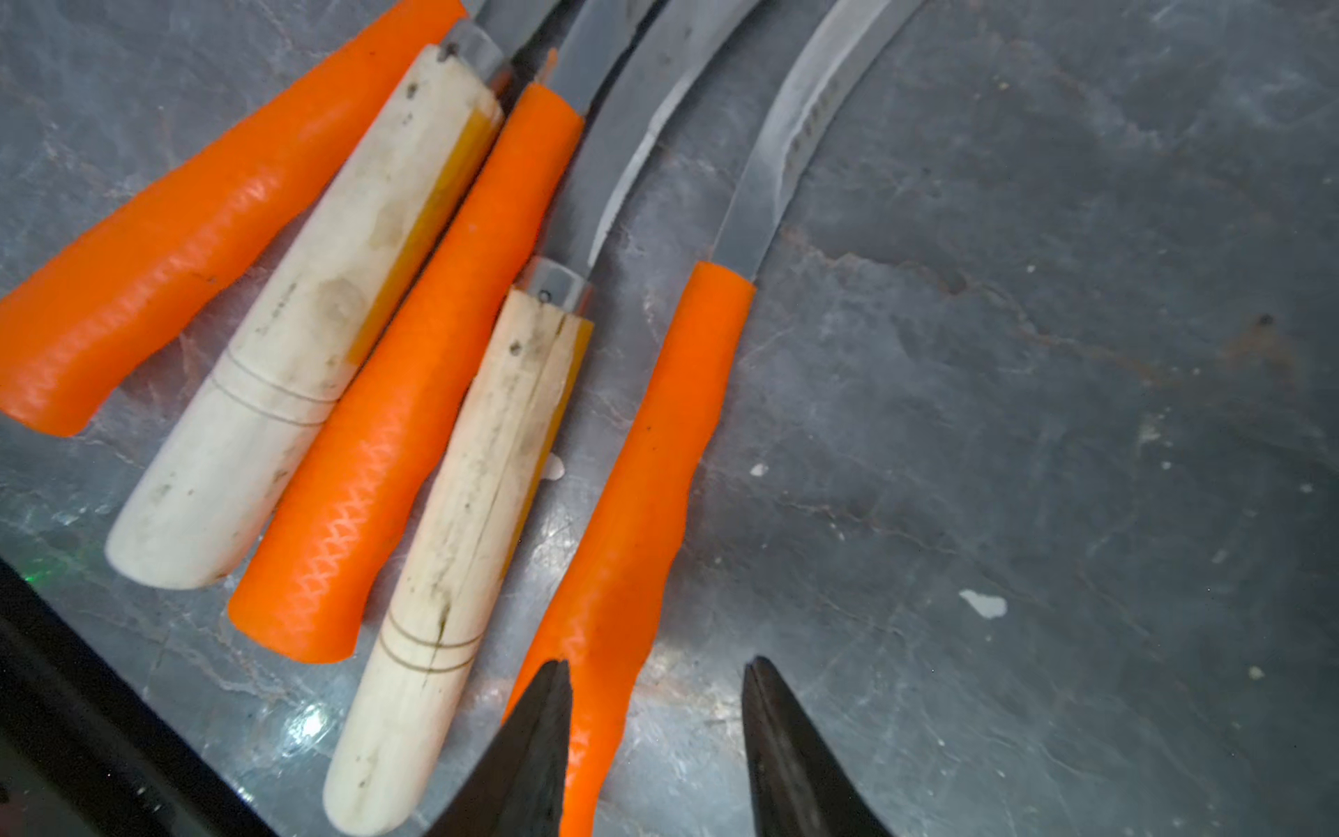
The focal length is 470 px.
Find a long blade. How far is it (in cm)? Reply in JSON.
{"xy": [690, 30], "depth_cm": 11.5}
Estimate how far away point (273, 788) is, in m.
0.14
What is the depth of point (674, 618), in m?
0.13
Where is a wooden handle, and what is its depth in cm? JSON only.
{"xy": [434, 623], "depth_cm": 11.0}
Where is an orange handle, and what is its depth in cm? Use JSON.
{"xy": [379, 448], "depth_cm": 11.4}
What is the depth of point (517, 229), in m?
0.11
